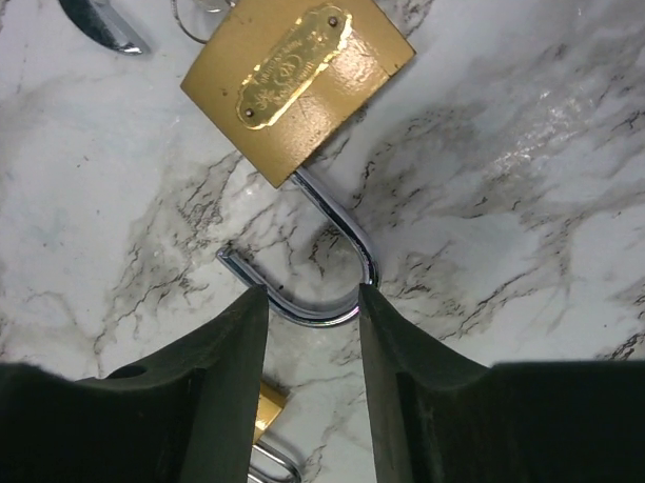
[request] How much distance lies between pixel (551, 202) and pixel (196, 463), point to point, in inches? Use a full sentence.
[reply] The distance of pixel (551, 202) from pixel (196, 463) is about 5.5 inches.
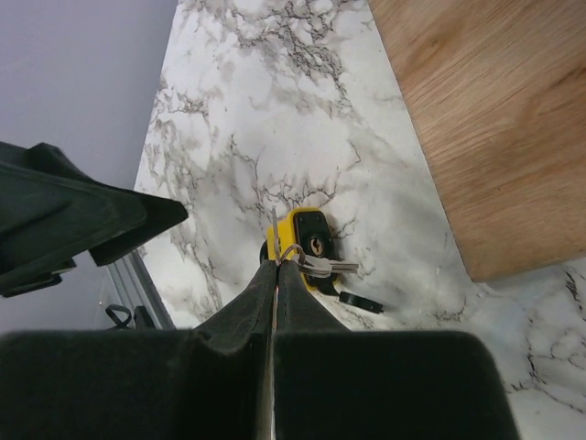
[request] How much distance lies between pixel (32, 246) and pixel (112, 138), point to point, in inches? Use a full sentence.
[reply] The distance of pixel (32, 246) from pixel (112, 138) is about 17.1 inches.
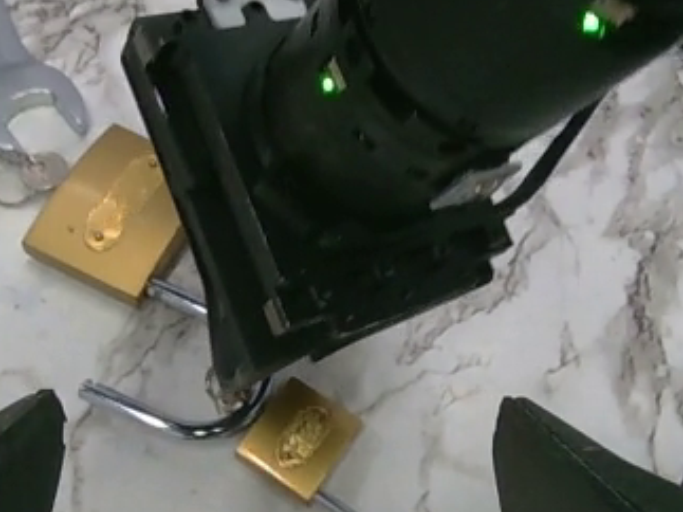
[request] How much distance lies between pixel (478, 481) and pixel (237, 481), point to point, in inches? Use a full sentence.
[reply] The distance of pixel (478, 481) from pixel (237, 481) is about 3.5 inches.
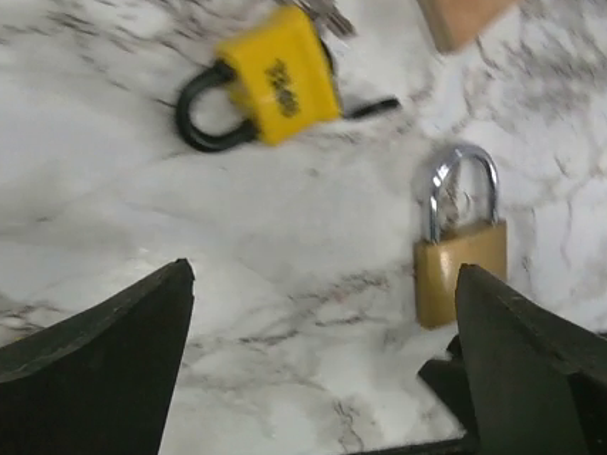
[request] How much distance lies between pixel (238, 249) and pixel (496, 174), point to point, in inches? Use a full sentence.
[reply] The distance of pixel (238, 249) from pixel (496, 174) is about 6.8 inches.
